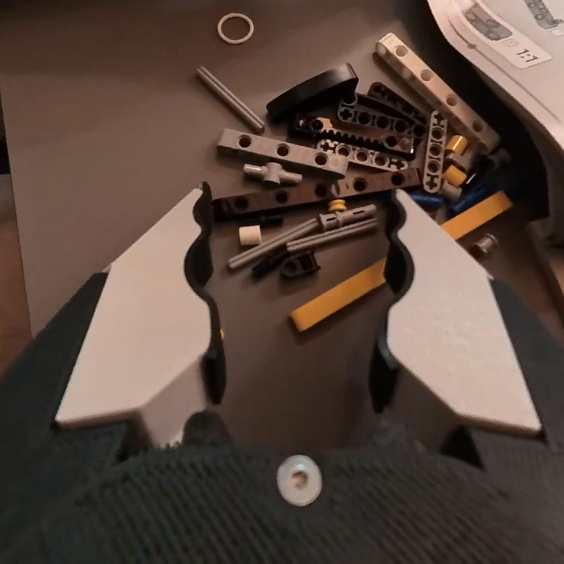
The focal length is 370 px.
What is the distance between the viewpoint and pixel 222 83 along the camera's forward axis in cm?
15.7

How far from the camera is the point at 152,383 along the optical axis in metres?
0.071

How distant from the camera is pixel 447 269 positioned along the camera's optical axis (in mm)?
90

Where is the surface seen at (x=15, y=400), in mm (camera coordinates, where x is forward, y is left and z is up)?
(70, 44, -18)

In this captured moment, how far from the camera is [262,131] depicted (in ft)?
0.508

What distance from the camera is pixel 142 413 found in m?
0.067

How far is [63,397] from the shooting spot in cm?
7.0

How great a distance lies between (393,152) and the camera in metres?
0.149

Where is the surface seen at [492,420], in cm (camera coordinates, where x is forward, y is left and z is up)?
(6.4, -3.5, -2.2)

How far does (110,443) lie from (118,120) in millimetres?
139

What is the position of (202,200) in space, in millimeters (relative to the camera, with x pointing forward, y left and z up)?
(119, 25, 28)

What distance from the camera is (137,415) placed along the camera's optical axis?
67 millimetres

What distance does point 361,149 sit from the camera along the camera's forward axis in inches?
5.95
